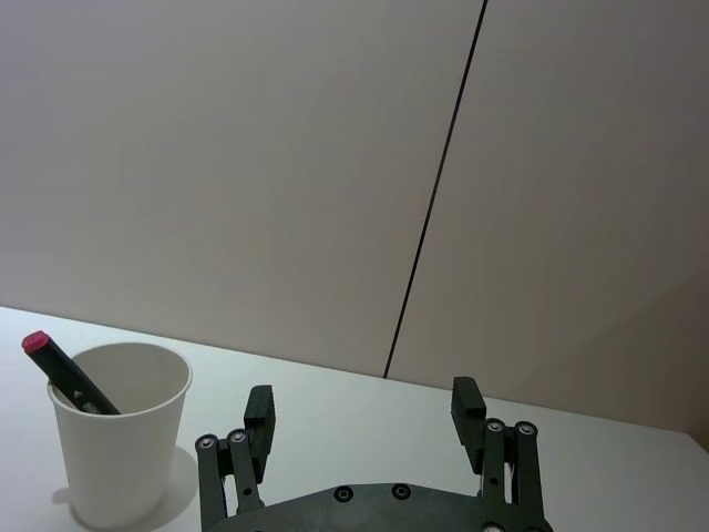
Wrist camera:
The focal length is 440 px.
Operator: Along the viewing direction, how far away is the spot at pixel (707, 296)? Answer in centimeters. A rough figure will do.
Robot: ~51 centimeters
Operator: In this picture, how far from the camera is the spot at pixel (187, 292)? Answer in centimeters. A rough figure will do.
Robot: ~53 centimeters
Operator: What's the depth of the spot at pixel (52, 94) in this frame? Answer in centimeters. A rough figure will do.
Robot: ~46 centimeters
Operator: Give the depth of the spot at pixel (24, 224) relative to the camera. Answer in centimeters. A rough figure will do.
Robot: ~51 centimeters
